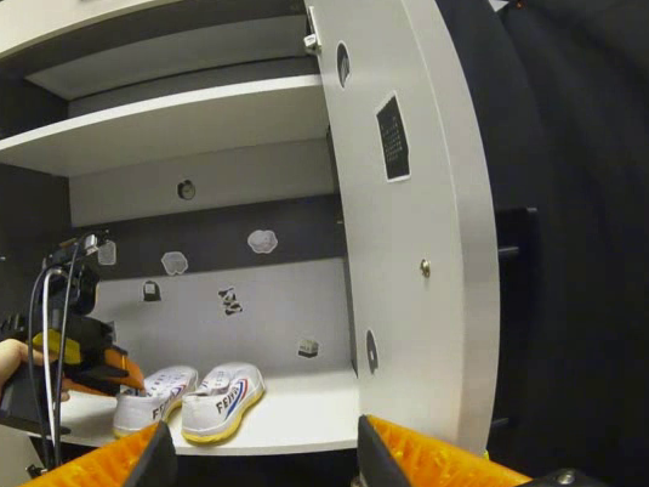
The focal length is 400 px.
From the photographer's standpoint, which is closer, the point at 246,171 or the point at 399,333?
the point at 399,333

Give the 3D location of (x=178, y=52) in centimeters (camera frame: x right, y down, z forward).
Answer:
(-22.6, -35.9, 53.3)

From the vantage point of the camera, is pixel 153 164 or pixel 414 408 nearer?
pixel 414 408

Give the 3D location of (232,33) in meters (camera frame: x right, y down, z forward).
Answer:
(-0.127, -0.367, 0.503)

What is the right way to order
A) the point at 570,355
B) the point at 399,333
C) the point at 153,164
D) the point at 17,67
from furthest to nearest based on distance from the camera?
the point at 570,355
the point at 153,164
the point at 17,67
the point at 399,333

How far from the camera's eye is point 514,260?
2.802 feet

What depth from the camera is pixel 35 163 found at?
479 mm

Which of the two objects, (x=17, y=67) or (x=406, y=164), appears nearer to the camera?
(x=406, y=164)

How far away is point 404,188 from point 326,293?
1.718 feet

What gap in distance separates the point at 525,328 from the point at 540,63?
0.808 metres

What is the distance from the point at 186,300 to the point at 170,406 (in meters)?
0.262

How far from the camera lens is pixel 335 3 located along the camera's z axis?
0.238m

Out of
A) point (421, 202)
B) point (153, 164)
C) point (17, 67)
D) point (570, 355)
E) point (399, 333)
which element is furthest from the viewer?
point (570, 355)

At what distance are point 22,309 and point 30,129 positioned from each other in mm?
345

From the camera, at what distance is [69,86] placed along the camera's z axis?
54.7 centimetres

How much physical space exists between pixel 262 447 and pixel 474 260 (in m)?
0.376

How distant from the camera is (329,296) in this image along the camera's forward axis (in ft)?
2.253

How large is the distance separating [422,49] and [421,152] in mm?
47

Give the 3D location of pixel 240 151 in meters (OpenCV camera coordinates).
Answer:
(-0.146, -0.188, 0.663)

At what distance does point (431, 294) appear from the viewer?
160 millimetres

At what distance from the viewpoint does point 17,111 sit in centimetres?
44.7

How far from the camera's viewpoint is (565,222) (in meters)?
0.865

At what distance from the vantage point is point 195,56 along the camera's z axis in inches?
22.14
